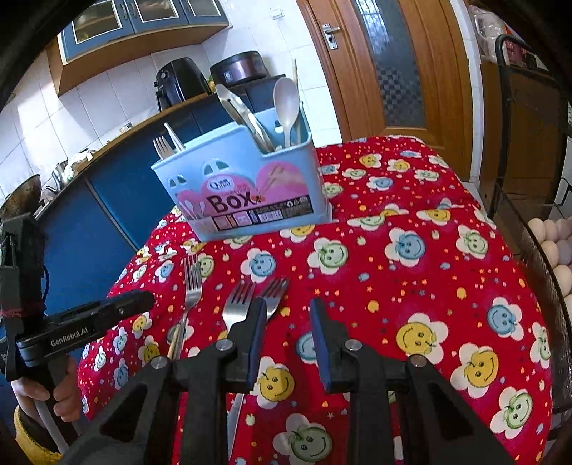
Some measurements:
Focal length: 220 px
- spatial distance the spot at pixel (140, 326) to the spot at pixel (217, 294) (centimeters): 12.2
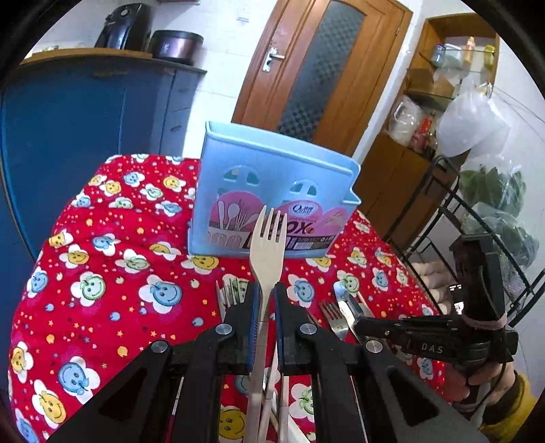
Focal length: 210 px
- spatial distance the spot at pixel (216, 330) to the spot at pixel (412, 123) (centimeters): 136.4
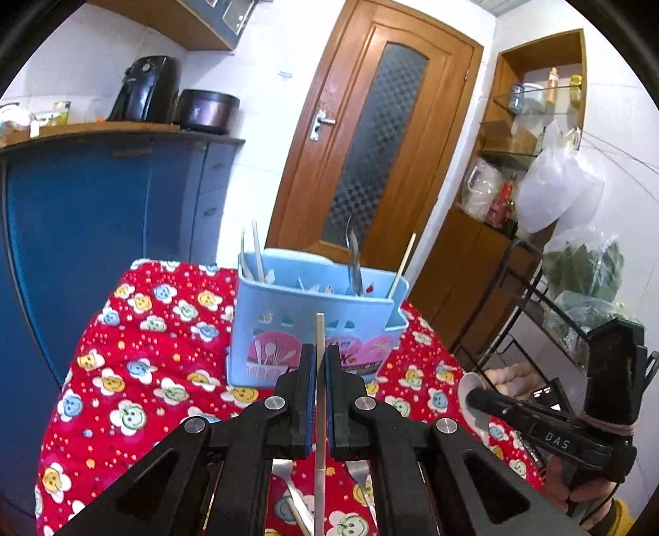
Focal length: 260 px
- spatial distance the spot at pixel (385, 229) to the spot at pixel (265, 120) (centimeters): 92.2
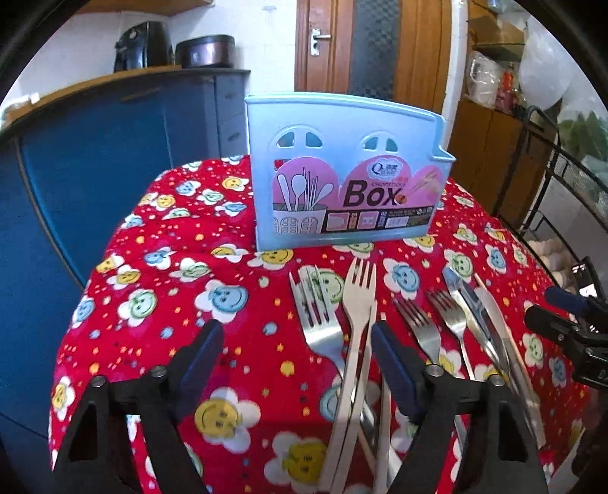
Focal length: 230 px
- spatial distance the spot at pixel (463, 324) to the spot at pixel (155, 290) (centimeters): 25.1
